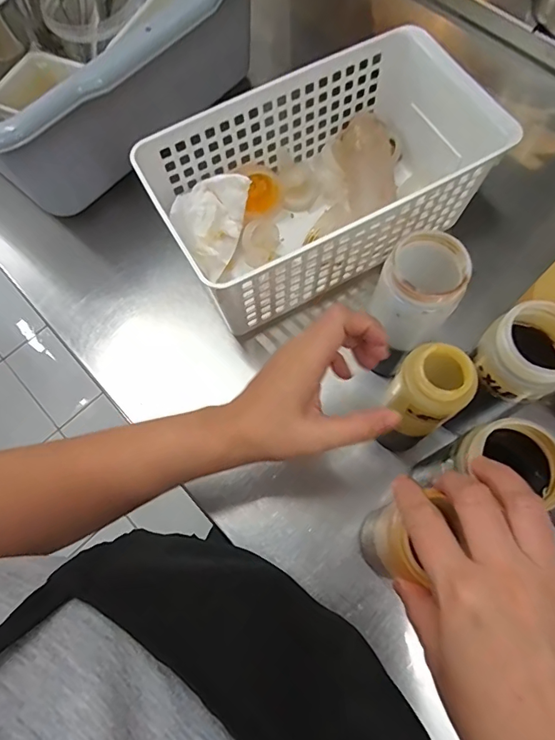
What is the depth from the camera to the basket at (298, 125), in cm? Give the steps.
Opposite edges: (180, 248), (483, 88)
Actual size parallel to the image plane: about 32.7 cm
Size in the image = sqrt((483 - 180)^2 + (248 - 88)^2) = 343 px
Focal length: about 470 px
Depth = focal length * actual size / size in the image = 470 * 32.7 / 343 = 44.8 cm
